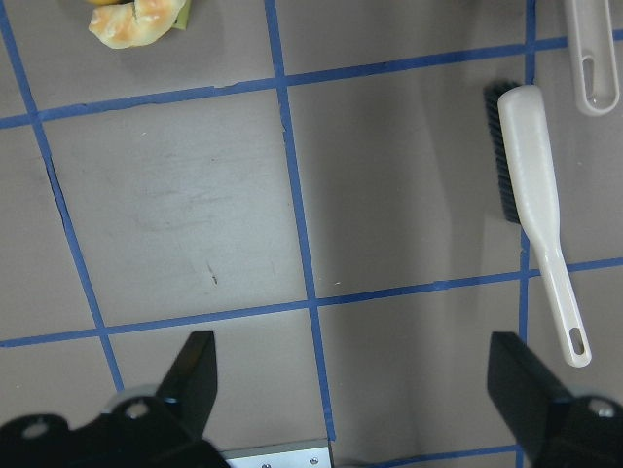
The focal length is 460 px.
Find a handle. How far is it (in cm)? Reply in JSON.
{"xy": [563, 304], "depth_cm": 43.8}
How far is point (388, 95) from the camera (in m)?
0.443
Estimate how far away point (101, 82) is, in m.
0.429
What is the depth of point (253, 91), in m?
0.437
